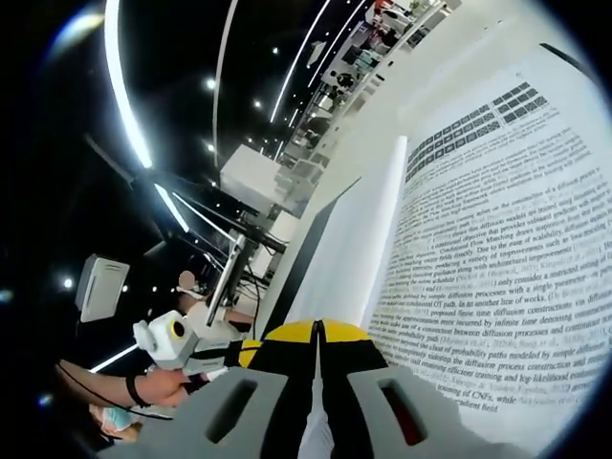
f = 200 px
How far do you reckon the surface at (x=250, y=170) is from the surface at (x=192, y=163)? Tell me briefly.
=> The distance separating the surface at (x=250, y=170) and the surface at (x=192, y=163) is roughly 139 centimetres.
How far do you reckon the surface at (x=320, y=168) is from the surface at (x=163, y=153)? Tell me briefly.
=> The distance separating the surface at (x=320, y=168) and the surface at (x=163, y=153) is roughly 270 centimetres.
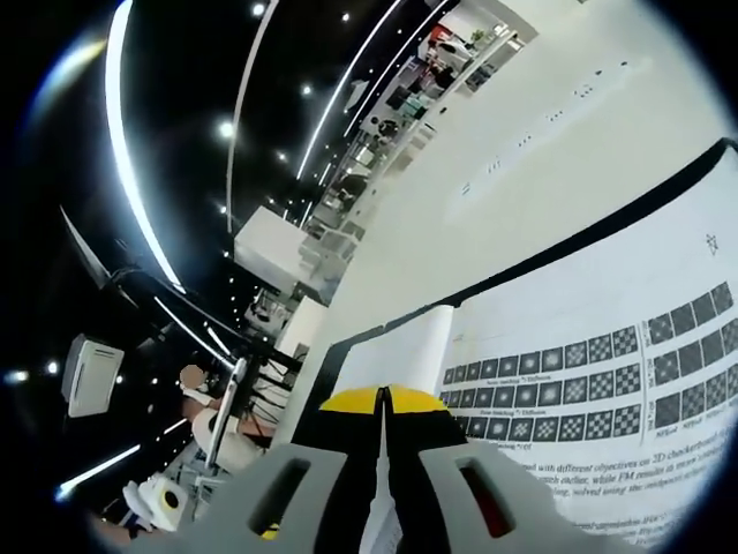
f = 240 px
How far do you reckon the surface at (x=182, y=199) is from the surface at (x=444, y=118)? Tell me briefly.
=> The distance separating the surface at (x=182, y=199) and the surface at (x=444, y=118) is roughly 333 centimetres.
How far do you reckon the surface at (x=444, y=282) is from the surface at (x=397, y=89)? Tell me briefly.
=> The distance separating the surface at (x=444, y=282) and the surface at (x=397, y=89) is roughly 562 centimetres.
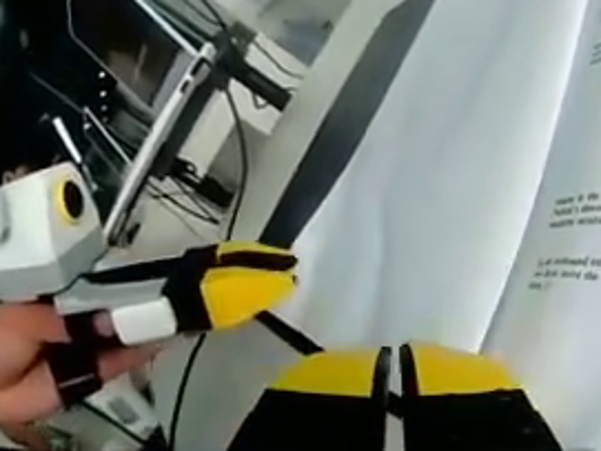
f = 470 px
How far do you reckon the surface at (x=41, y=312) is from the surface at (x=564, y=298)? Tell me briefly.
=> The distance separating the surface at (x=41, y=312) and the surface at (x=564, y=298) is roughly 25 centimetres.
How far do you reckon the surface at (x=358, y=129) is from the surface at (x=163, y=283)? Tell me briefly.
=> The distance separating the surface at (x=358, y=129) and the surface at (x=163, y=283) is roughly 18 centimetres.
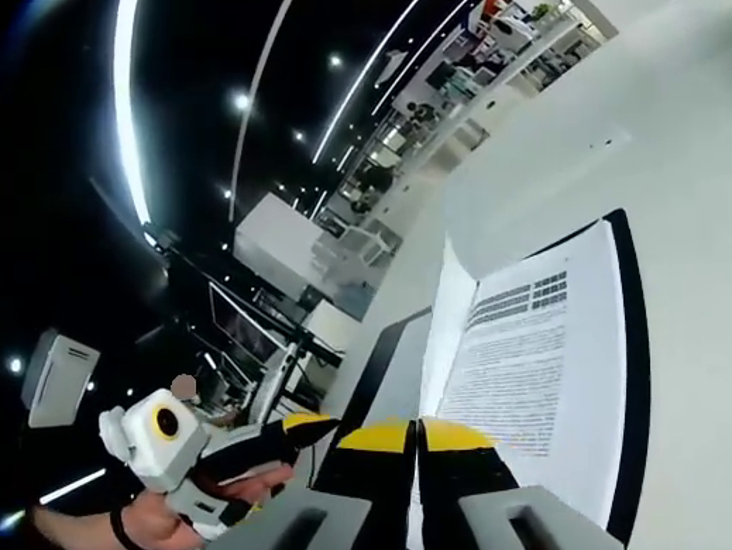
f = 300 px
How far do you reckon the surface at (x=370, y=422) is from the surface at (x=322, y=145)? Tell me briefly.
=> The distance separating the surface at (x=370, y=422) and the surface at (x=322, y=145) is roughly 530 centimetres.
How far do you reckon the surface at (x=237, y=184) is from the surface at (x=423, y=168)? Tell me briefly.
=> The distance separating the surface at (x=237, y=184) and the surface at (x=423, y=168) is roughly 288 centimetres.
